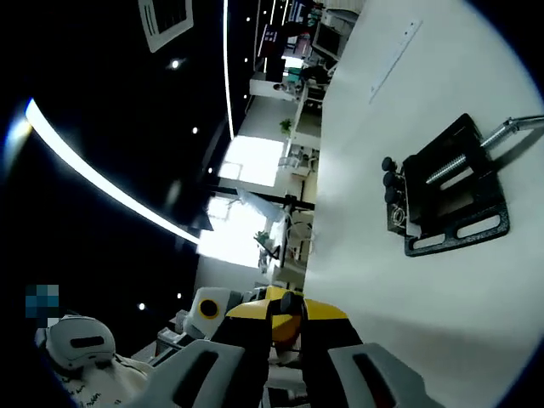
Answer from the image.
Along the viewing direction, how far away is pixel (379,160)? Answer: Approximately 318 millimetres.
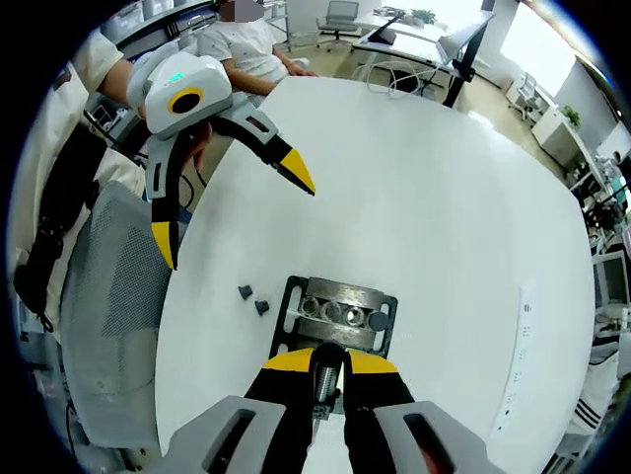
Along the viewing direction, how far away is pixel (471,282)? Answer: Approximately 256 millimetres.
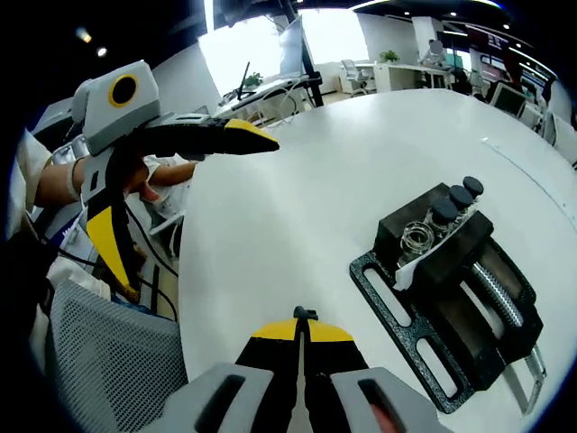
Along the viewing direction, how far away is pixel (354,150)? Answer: Approximately 279 millimetres.
